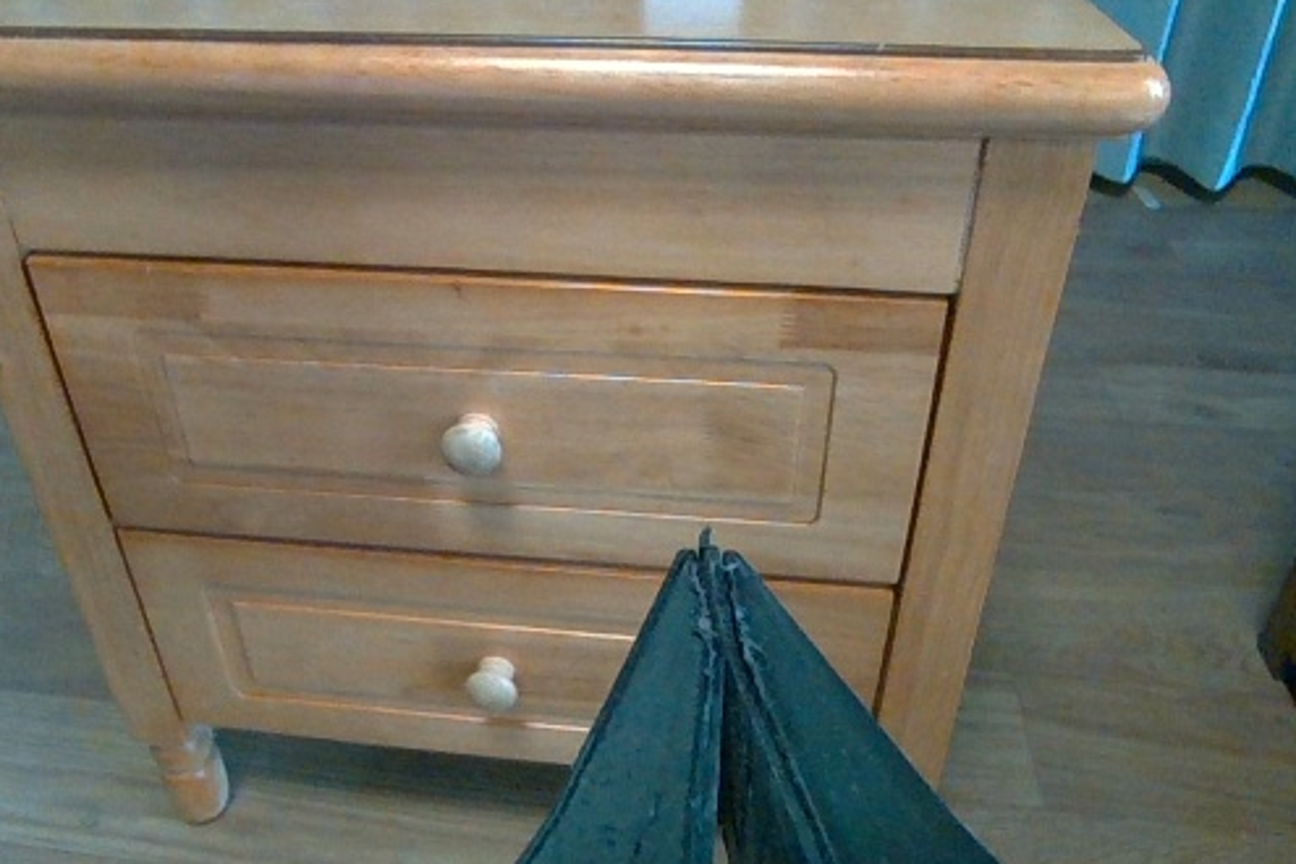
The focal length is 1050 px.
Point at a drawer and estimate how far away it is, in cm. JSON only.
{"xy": [268, 401], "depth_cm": 45.3}
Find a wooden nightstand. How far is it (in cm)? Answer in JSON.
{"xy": [425, 252], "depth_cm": 40.6}
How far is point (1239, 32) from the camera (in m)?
1.32
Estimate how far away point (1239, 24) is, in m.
1.32
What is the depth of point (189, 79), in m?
0.37
